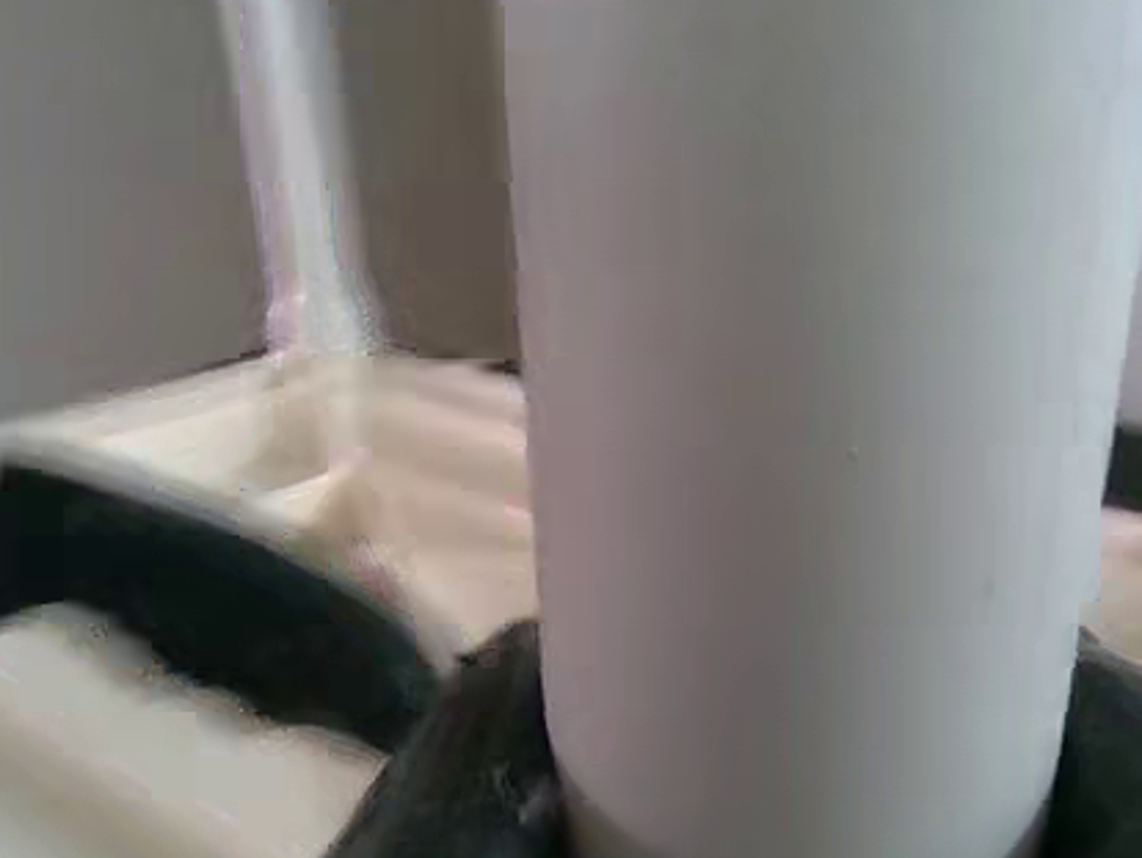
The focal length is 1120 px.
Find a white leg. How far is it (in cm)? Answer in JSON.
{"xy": [831, 158], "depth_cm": 5.4}
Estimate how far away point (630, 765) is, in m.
0.066
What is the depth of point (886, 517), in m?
0.058
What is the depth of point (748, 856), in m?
0.064
